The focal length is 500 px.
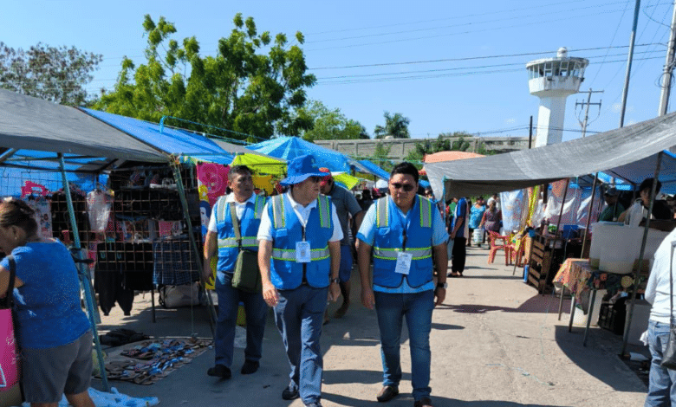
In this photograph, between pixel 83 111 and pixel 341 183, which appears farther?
pixel 341 183

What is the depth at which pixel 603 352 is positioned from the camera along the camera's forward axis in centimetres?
561

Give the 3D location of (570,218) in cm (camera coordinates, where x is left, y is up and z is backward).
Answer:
(-515, -34, -1105)

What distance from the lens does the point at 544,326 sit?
6.71 metres

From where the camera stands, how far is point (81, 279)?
440cm

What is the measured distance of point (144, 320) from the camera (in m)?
6.72

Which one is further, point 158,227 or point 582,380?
point 158,227

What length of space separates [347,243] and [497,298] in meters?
3.50

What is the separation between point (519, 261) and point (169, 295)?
8496 mm

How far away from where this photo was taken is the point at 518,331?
650 centimetres

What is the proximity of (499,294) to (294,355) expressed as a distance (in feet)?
19.4

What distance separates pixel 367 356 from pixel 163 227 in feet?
9.46

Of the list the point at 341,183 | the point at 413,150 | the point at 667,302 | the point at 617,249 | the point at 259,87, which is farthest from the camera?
the point at 413,150

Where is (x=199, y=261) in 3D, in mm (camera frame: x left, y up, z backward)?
(1512, -630, -5457)

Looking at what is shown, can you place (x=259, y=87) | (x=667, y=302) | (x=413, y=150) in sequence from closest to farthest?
1. (x=667, y=302)
2. (x=259, y=87)
3. (x=413, y=150)

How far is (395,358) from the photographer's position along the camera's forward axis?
13.5 ft

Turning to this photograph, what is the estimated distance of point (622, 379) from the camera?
481cm

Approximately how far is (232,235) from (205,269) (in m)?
0.49

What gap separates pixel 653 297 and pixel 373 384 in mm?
2390

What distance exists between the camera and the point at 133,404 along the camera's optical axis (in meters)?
4.04

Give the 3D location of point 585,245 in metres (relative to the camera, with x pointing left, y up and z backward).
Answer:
(-3.88, -0.66, -7.83)

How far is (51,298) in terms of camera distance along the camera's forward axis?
2920 millimetres

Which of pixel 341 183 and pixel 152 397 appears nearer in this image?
pixel 152 397
